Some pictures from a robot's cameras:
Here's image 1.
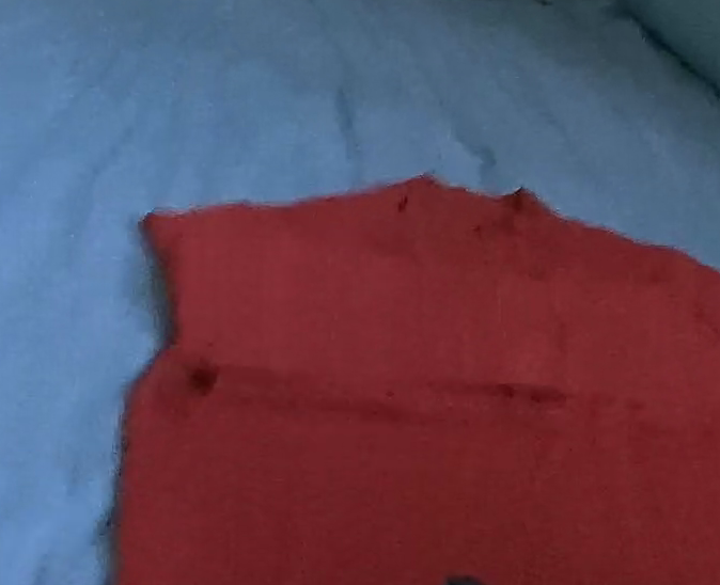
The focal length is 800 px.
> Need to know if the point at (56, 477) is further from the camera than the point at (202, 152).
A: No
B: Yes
A
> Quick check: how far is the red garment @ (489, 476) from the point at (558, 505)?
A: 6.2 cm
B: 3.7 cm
B
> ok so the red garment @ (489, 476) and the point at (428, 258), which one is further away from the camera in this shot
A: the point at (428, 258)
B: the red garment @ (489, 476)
A
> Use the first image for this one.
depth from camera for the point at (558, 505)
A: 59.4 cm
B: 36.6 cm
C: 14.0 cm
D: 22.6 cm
B
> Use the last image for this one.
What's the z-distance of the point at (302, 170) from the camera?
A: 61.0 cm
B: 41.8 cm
A
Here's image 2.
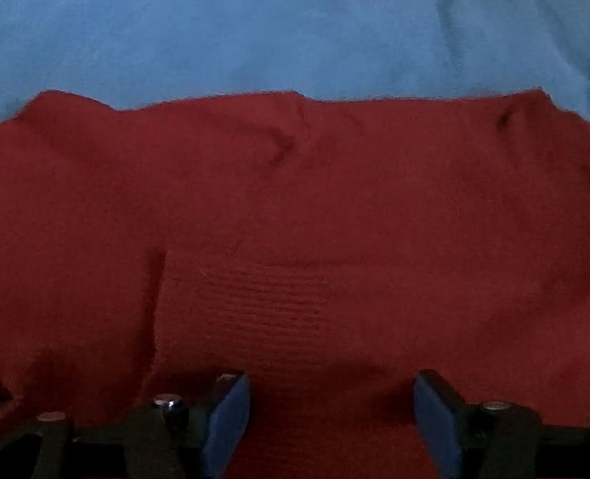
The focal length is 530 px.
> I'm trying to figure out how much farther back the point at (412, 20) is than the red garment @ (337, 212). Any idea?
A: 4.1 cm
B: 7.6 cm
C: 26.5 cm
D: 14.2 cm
D
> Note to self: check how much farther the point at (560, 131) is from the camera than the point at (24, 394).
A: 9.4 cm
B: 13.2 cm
B
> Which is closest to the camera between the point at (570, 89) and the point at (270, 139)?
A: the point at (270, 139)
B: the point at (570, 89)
A
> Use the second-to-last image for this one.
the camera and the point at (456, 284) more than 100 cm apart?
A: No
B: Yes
A
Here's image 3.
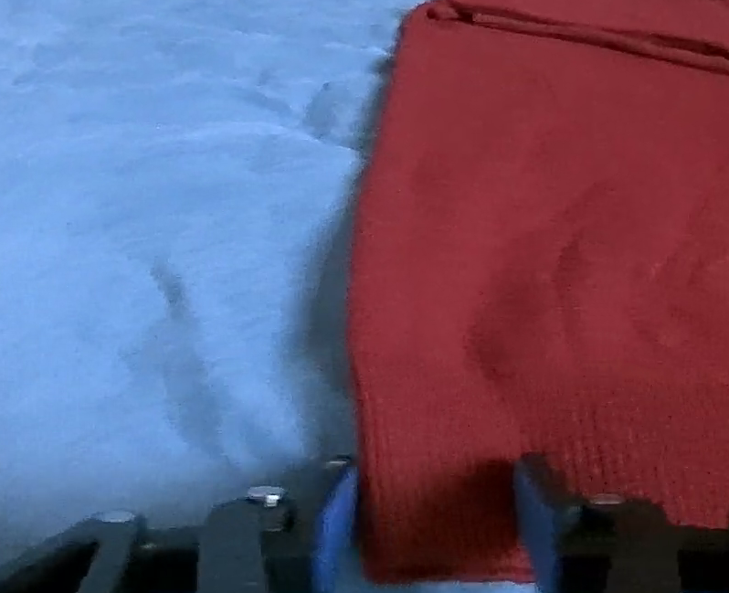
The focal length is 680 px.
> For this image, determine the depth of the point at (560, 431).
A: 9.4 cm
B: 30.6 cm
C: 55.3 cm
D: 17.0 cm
D
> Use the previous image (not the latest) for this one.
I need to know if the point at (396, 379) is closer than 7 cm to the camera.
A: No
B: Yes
A
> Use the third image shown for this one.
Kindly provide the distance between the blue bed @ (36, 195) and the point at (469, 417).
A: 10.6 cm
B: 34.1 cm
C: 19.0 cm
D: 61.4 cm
C
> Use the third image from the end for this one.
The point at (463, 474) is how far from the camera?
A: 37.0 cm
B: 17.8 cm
A
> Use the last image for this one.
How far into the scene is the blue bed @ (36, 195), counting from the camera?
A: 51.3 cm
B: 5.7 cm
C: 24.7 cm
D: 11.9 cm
C
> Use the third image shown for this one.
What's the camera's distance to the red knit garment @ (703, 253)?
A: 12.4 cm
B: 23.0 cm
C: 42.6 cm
B
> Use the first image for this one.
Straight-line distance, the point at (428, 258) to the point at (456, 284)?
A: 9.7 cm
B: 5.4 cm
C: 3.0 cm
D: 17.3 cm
C
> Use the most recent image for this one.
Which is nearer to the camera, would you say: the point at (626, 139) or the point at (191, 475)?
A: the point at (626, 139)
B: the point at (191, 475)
B
